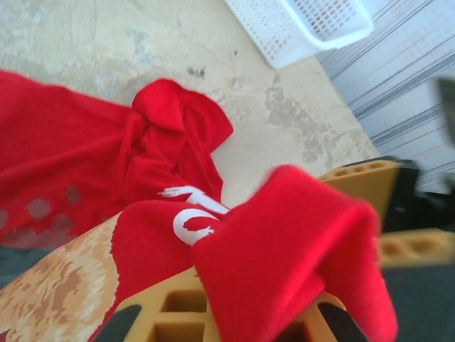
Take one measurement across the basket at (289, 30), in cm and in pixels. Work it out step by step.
Physical size ≈ 22.0 cm
Opposite edges: (249, 34), (367, 34)
Size in the image = 367 − 249 = 118 px
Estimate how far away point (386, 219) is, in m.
0.196
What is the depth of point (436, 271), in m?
0.101
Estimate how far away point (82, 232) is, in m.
0.253
